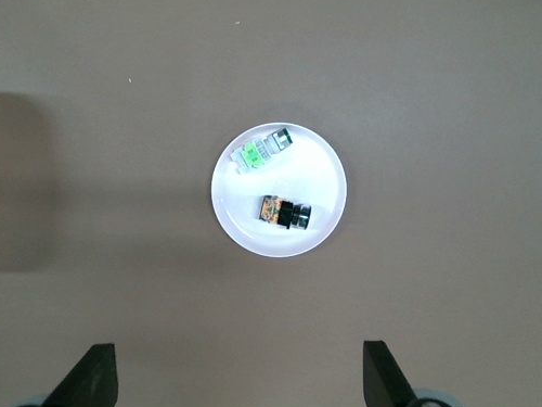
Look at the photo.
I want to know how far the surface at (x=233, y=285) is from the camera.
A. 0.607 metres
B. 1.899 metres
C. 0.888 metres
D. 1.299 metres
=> A
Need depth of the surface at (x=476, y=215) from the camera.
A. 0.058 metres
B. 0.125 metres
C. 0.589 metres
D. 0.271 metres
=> C
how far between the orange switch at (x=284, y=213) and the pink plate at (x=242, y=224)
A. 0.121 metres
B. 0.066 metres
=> B
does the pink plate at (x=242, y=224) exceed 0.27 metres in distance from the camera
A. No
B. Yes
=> B
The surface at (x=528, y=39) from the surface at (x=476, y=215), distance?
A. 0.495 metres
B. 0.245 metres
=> B
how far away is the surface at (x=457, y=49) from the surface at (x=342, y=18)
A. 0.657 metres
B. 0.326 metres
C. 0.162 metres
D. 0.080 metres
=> C
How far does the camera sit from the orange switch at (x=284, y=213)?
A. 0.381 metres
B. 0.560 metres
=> B
